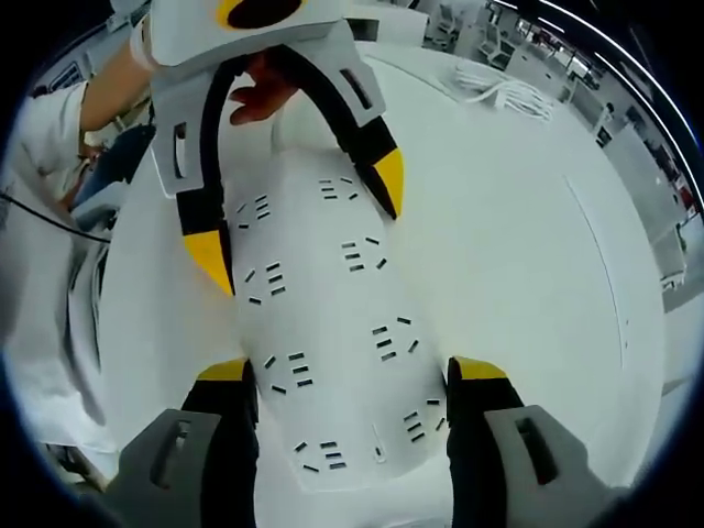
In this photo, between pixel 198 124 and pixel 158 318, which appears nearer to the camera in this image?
pixel 198 124

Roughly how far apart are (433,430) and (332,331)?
0.075 m

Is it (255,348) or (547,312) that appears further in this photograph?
(547,312)

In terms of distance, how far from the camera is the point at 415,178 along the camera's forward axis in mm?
177

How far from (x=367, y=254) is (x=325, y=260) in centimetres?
2.2

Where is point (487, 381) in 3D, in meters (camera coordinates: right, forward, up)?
(0.055, 0.074, -0.048)

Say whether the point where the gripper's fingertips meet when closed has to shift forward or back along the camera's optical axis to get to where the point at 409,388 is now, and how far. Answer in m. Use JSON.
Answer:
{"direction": "back", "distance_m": 0.031}

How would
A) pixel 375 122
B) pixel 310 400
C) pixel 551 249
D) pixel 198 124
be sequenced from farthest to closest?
pixel 551 249, pixel 375 122, pixel 310 400, pixel 198 124

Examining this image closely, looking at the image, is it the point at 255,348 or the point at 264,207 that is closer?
the point at 255,348

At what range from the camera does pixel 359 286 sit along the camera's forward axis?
112 mm

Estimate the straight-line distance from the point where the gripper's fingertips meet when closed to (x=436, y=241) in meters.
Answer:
0.090

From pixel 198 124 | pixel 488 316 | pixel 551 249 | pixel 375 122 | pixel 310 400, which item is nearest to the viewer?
pixel 198 124

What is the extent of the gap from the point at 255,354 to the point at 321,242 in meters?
0.067

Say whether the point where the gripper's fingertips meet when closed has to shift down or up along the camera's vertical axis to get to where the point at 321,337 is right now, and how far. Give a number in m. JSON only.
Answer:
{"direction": "up", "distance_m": 0.022}

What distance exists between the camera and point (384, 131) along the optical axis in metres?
0.119

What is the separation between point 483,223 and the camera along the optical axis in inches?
6.51

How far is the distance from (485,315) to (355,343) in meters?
0.097

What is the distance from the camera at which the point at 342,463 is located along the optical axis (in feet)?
0.270

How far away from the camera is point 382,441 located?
8.6cm

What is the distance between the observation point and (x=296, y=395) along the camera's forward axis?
0.094 meters

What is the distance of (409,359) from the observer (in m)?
0.102

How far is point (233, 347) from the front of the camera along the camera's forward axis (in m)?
0.121

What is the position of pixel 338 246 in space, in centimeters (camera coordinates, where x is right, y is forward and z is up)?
(-0.7, 11.7, 0.8)

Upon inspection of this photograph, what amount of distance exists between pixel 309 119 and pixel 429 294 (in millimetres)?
198

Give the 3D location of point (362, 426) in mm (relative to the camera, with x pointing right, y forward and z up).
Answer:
(5, 88, -75)

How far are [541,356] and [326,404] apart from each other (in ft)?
0.540

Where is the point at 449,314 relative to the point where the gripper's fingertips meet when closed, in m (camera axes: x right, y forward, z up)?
(0.051, 0.009, 0.023)
